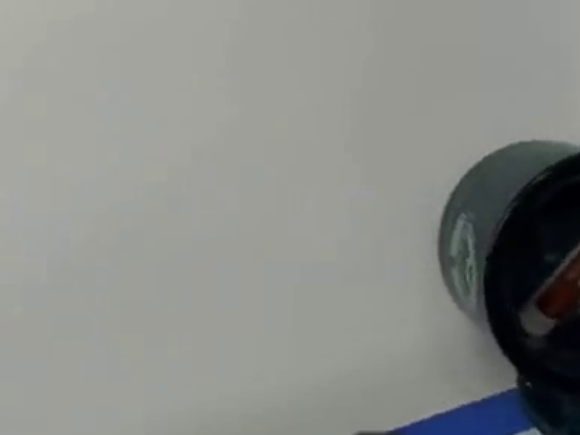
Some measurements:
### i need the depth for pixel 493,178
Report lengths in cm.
46.7 centimetres

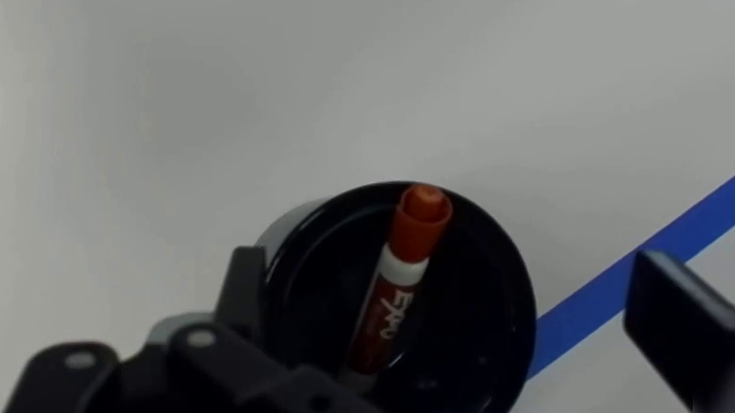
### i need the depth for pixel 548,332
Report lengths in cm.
35.8 centimetres

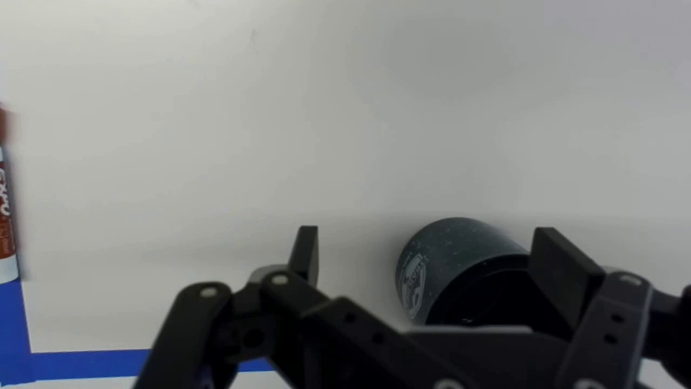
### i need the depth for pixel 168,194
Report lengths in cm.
28.0 centimetres

